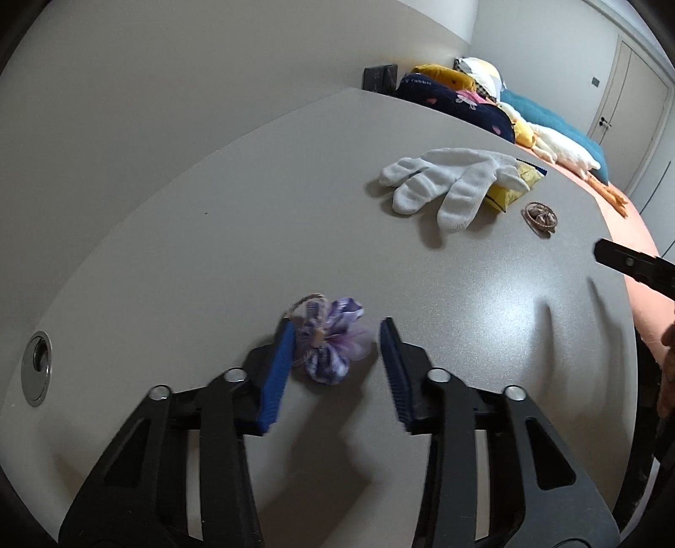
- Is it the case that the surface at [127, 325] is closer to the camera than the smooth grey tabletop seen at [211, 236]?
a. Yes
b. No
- a
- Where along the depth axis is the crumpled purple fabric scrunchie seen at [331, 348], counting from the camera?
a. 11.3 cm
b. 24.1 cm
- a
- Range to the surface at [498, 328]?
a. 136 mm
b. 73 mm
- a
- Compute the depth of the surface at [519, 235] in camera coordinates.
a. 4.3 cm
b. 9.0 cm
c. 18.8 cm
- c
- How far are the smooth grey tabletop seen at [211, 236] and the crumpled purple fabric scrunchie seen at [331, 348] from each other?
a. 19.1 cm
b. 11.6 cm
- b
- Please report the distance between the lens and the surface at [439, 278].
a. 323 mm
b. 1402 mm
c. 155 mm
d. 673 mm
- c
